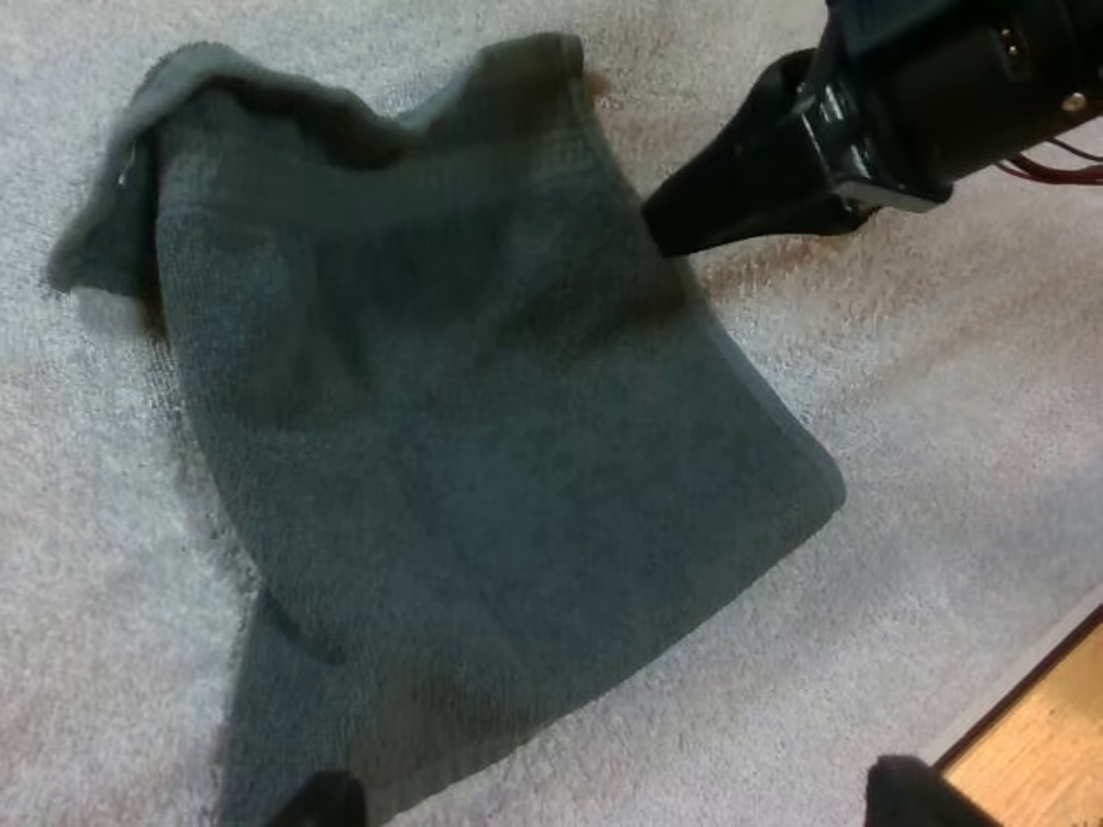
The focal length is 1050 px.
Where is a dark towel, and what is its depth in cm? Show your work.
Pixel: (500, 457)
Edges: (174, 53), (570, 710)
Apparent size = √((570 - 174)² + (710 - 53)²) = 767 px
Physical size ≈ 27.2 cm
Depth = focal length · physical size / apparent size = 1050 · 27.2 / 767 = 37.2 cm
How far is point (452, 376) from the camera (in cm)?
39.2
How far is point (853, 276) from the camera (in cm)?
48.1
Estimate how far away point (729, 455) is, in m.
0.425
